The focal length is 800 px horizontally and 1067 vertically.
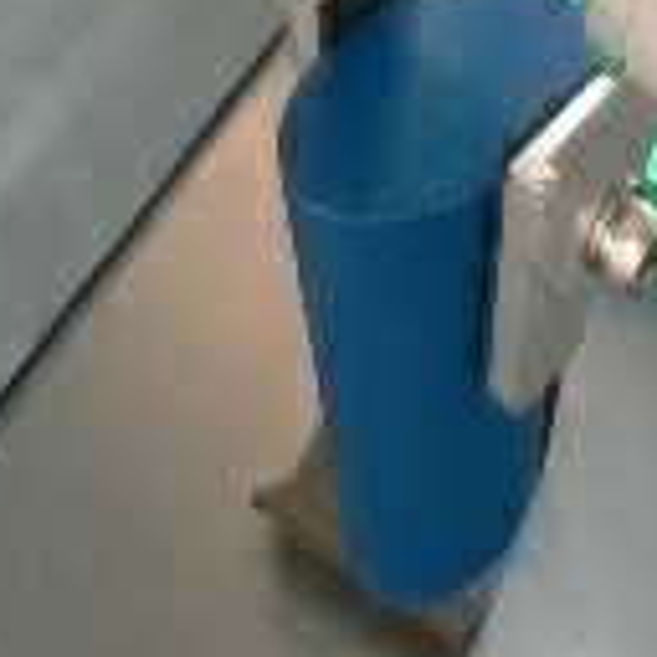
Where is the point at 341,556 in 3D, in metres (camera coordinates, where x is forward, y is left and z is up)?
(0.382, -0.007, -0.083)

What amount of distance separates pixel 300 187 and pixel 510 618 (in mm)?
323

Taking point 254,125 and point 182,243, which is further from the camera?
point 254,125

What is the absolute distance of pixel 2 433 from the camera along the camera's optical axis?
0.481 m

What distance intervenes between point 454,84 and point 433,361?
0.032 meters

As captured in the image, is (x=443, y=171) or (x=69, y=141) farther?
(x=69, y=141)

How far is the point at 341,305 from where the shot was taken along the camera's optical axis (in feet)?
0.408

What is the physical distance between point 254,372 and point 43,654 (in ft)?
0.531

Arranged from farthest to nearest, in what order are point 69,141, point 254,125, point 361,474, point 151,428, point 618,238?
1. point 254,125
2. point 69,141
3. point 151,428
4. point 361,474
5. point 618,238

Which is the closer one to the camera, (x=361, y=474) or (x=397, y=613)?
(x=361, y=474)

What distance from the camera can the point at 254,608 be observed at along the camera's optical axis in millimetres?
414

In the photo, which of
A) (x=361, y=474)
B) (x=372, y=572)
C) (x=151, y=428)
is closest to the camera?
(x=361, y=474)

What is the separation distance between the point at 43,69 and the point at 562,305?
47.3 cm

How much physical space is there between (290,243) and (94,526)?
0.179 metres

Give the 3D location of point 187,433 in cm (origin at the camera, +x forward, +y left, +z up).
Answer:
(46.8, 8.0, -4.6)

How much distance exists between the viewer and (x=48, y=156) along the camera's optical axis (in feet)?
1.706

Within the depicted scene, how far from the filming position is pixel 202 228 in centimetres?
54.0

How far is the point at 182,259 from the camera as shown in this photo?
0.529m

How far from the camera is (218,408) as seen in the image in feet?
1.554

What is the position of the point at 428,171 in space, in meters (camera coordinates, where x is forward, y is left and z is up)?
(0.111, -0.014, 0.016)

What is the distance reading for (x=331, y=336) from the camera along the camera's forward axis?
132 millimetres

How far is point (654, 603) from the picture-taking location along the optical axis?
1.283ft

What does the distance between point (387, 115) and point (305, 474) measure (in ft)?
1.083
